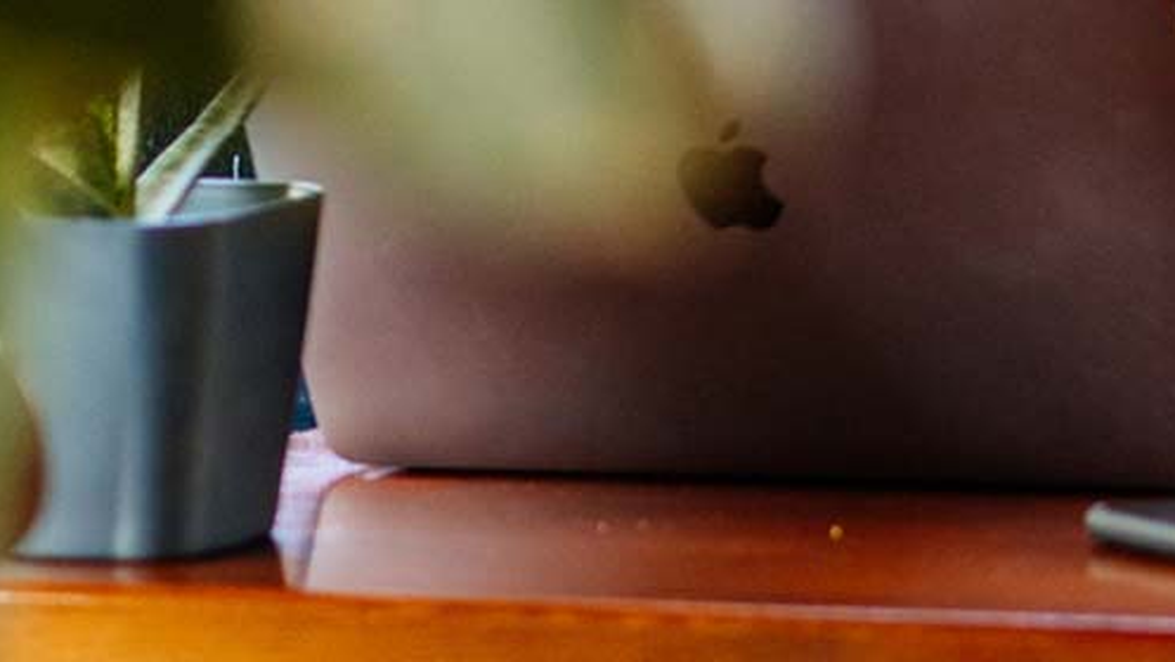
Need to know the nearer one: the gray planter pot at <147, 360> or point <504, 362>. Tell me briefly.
The closer one is the gray planter pot at <147, 360>.
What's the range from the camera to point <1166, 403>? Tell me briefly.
The camera is 1.63 m from point <1166, 403>.
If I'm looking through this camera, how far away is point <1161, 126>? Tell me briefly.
The camera is 1.54 m from point <1161, 126>.
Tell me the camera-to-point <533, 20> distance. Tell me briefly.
That's 0.81 m.
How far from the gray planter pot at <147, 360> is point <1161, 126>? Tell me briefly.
Somewhere around 0.28 m.
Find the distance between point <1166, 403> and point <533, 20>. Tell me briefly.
My estimate is 0.82 m.
